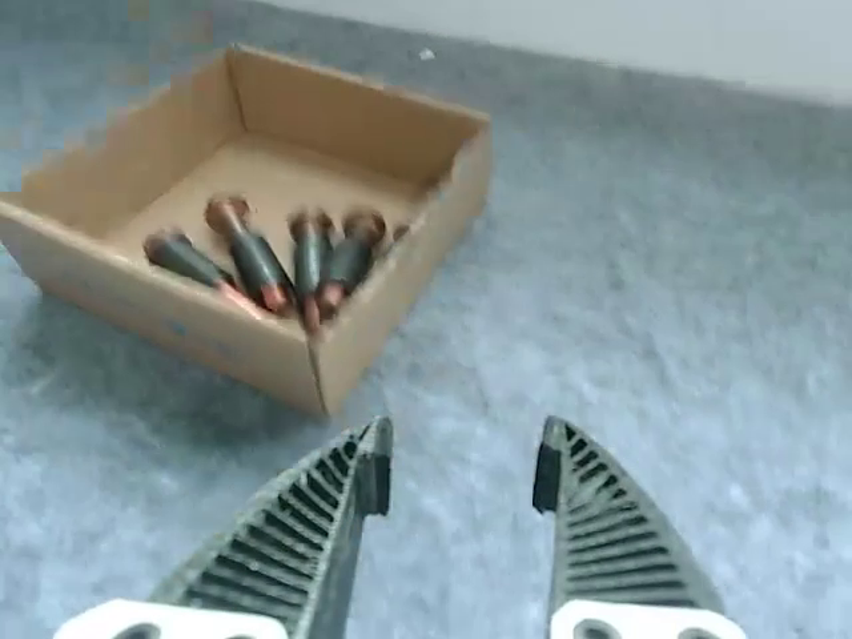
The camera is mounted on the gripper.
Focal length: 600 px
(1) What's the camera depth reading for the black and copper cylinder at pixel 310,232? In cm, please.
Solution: About 27.6 cm.
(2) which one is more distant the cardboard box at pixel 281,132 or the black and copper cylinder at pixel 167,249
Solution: The cardboard box.
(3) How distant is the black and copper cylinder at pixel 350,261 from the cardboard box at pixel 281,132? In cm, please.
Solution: About 12.3 cm.
